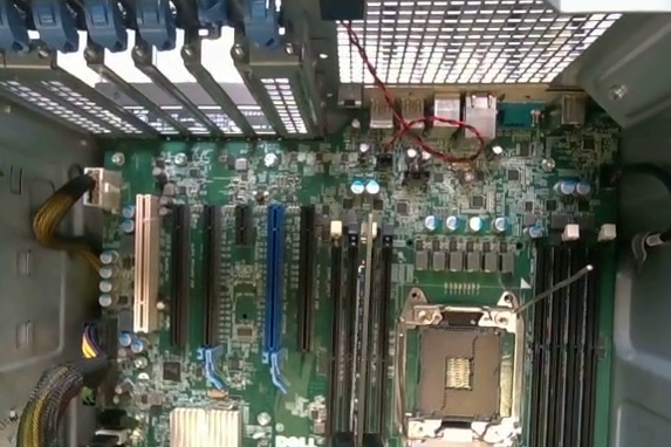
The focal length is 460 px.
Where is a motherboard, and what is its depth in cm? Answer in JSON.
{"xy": [301, 291], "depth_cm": 28.7}
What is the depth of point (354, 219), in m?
0.289
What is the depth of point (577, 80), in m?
0.233
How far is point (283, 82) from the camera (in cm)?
19.9
